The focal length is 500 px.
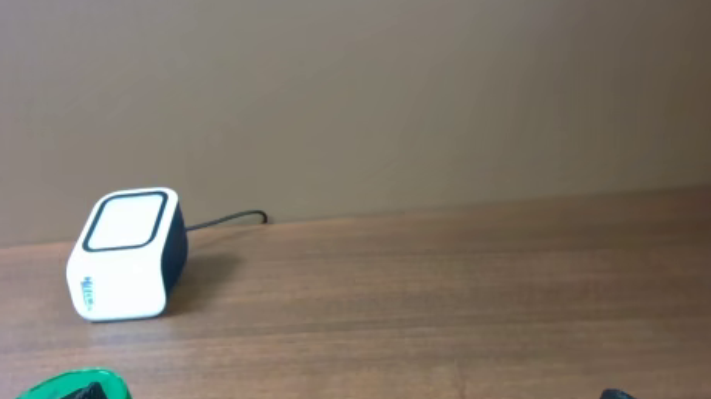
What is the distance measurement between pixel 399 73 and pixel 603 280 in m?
0.30

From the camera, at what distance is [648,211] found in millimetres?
578

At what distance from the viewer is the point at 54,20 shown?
546 millimetres

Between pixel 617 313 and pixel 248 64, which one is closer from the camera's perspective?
pixel 617 313

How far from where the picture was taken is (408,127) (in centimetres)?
59.7

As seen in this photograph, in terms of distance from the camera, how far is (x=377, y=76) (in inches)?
22.58

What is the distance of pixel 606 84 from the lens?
0.58 metres

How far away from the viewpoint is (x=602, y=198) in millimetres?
621

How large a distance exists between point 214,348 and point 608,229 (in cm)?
42.7

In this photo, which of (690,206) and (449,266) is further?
(690,206)

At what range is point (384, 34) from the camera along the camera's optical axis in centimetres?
55.5

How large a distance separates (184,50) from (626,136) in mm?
522

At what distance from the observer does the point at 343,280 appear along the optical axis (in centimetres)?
50.0

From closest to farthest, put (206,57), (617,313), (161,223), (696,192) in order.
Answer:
(617,313), (161,223), (206,57), (696,192)

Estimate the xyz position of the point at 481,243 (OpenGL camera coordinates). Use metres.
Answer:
(0.136, -0.048, -0.543)

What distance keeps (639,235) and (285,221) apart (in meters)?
0.41

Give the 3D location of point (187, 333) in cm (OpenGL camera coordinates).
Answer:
(-14.9, -11.9, -43.9)

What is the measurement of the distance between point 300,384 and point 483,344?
0.14 m

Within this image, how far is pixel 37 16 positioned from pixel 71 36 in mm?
38

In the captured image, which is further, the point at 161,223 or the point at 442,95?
the point at 442,95

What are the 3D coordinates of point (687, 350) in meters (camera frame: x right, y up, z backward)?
(0.243, -0.111, -0.361)

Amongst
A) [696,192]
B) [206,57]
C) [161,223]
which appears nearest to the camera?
[161,223]

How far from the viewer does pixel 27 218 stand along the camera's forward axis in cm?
64.3
